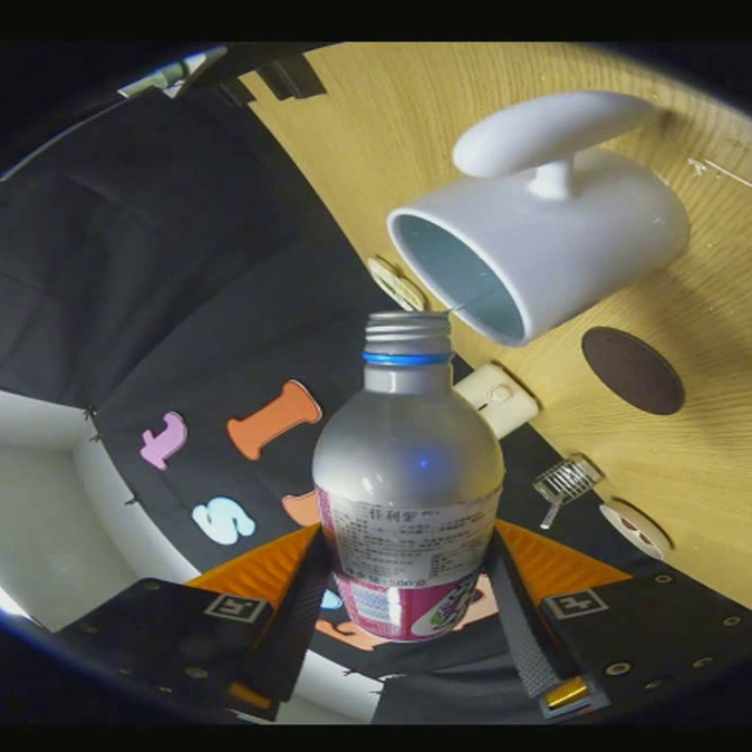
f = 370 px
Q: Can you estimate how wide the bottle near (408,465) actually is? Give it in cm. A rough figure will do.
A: 6 cm
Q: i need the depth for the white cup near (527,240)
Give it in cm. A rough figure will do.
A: 7 cm
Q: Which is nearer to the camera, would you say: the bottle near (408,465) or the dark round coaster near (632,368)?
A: the bottle
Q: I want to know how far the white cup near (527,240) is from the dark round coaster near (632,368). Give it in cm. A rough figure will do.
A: 19 cm
